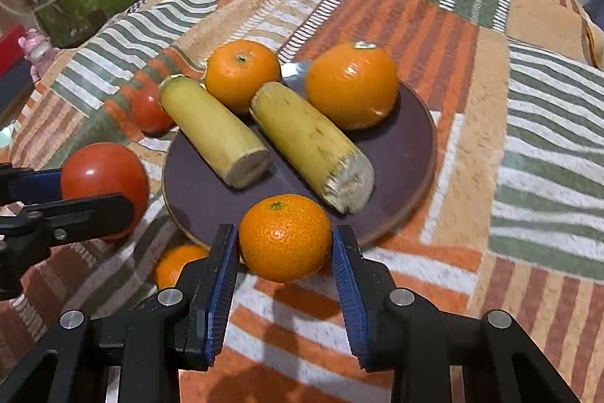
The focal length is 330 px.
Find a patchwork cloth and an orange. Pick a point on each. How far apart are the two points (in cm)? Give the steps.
Patchwork cloth: at (548, 214), depth ≈ 15.7 cm
Orange: at (284, 236), depth ≈ 10.5 cm
Offset across the image ≈ 16.9 cm
Depth offset = 15.7 - 10.5 = 5.2 cm
Straight-line distance = √(offset across the image² + depth offset²) = √(16.9² + 5.2²) = 17.7 cm
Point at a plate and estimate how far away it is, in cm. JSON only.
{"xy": [399, 146], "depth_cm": 21.0}
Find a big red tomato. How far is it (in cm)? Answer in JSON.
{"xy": [99, 168], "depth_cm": 13.6}
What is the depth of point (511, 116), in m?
0.202
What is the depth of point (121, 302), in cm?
17.5
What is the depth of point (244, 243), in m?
0.111
